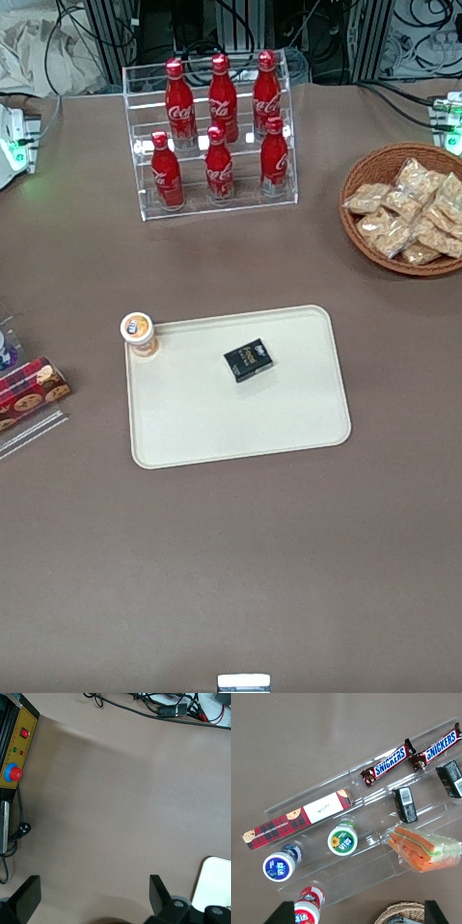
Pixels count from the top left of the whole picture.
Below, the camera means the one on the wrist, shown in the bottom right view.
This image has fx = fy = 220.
**For a two-finger grasp, how wide is the sandwich at (x=425, y=848) (millimetres)? Number only.**
66

**Could you tell me how long the sandwich at (x=425, y=848) is in the real world (millimetres)? Number only.**
141

**distance camera the sandwich at (x=425, y=848)
(in millimetres) Number only.**
336

